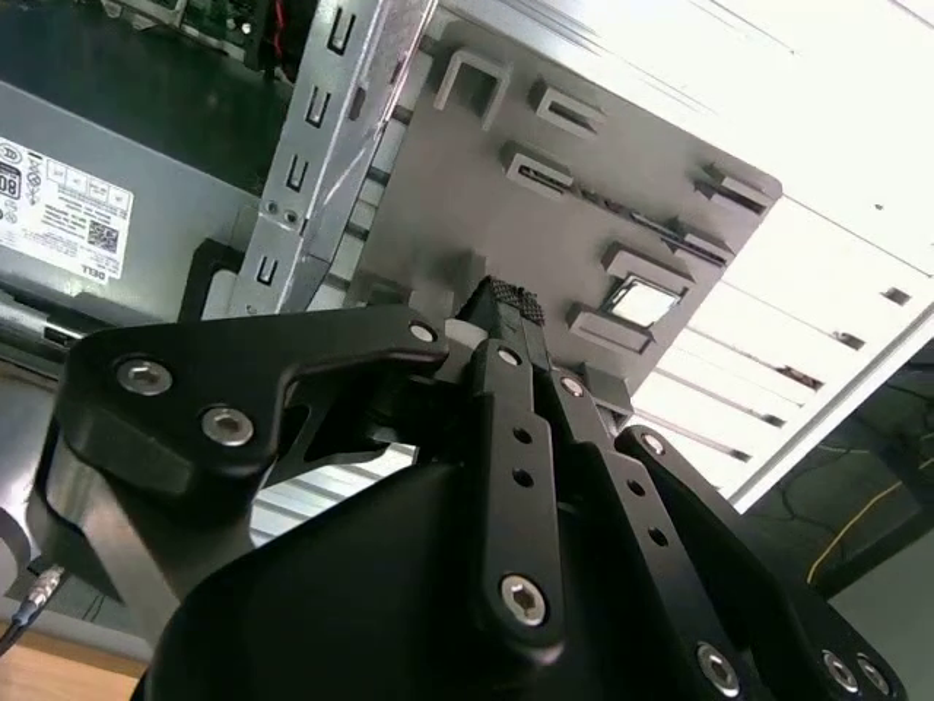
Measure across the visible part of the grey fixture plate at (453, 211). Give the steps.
True size ≈ 21.6 cm
Edge pixels: (397, 156), (722, 271)
Apparent size = sqrt((722 - 397)^2 + (271 - 156)^2) = 345 px
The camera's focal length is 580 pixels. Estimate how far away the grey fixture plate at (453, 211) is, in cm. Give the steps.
Distance = focal length * true size / apparent size = 580 * 21.6 / 345 = 36.3 cm
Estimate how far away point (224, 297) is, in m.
0.209
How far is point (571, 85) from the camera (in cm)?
31.5
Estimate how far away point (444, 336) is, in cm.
12.4
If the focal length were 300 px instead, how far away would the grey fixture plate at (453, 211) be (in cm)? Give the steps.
Distance = focal length * true size / apparent size = 300 * 21.6 / 345 = 18.8 cm
